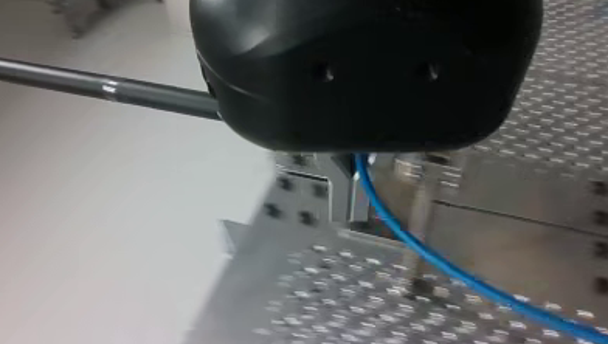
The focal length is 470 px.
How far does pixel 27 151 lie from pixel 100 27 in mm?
733

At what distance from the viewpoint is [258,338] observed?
303 millimetres

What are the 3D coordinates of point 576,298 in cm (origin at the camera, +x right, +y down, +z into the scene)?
(17.8, 8.3, 30.4)

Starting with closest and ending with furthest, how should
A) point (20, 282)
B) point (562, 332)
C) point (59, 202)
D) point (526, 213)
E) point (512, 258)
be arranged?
point (562, 332), point (512, 258), point (526, 213), point (20, 282), point (59, 202)

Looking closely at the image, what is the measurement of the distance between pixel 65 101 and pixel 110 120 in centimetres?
22.9

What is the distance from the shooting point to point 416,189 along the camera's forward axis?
0.38 metres

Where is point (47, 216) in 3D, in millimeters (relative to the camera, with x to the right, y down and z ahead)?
(-731, 126, 1359)

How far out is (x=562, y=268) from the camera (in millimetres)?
320

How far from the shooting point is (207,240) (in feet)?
4.14

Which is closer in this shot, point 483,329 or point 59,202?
point 483,329

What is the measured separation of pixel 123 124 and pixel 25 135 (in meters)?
0.33

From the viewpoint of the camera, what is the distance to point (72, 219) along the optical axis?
1347 millimetres

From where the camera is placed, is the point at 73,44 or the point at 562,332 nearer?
the point at 562,332

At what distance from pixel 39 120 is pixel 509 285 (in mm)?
1728

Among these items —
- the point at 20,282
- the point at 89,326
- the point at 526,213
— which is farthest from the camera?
the point at 20,282

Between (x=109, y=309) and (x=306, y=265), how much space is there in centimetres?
97.4

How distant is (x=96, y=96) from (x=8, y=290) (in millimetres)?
886

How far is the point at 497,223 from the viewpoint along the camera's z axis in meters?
0.35

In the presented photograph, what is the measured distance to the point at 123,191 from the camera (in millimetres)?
1402

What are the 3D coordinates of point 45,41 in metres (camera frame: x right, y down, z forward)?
(-1.078, -0.547, 2.009)

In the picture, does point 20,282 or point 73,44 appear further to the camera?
point 73,44

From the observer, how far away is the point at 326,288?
32.6 cm

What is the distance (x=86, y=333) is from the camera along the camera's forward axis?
43.66 inches
